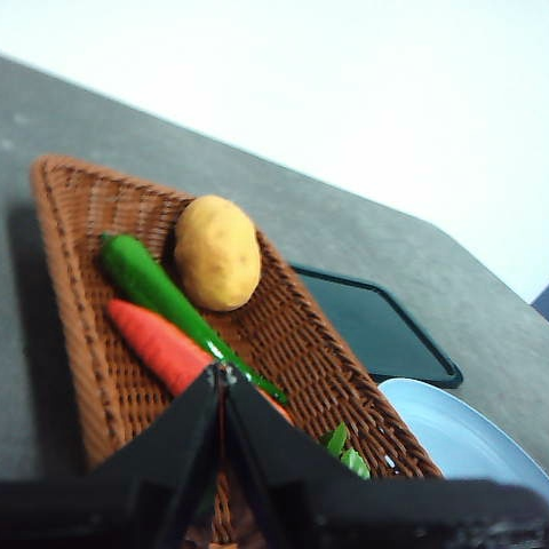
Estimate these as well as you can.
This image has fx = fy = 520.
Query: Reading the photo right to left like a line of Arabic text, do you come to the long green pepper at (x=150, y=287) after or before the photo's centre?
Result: after
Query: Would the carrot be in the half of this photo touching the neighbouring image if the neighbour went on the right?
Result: no
